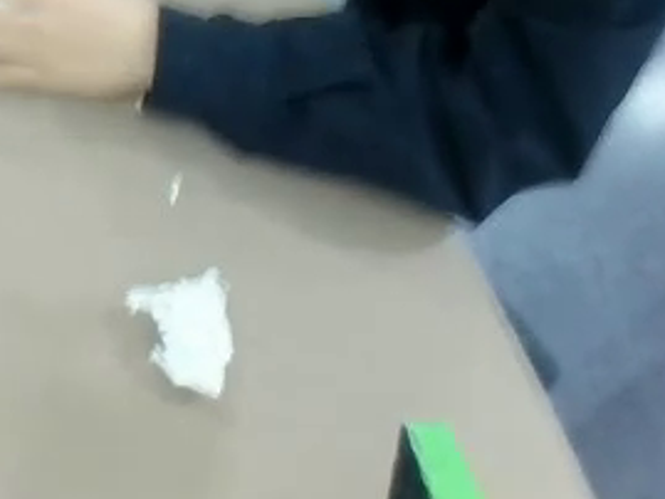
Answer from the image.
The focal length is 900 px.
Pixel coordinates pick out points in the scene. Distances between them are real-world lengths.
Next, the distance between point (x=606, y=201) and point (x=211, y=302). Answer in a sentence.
The straight-line distance between point (x=606, y=201) and point (x=211, y=302) is 134.9 centimetres.
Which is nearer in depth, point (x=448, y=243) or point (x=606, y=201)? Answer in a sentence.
Of point (x=448, y=243) and point (x=606, y=201), the lower depth value goes to point (x=448, y=243).
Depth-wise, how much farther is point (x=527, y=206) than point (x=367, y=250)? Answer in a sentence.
The difference in camera distance, point (x=527, y=206) minus point (x=367, y=250), is 108.0 centimetres.
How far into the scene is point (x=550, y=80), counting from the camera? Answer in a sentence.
From where the picture was taken, point (x=550, y=80) is about 57.0 centimetres away.
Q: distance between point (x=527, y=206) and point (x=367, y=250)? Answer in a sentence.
The vector from point (x=527, y=206) to point (x=367, y=250) has a length of 113.9 centimetres.
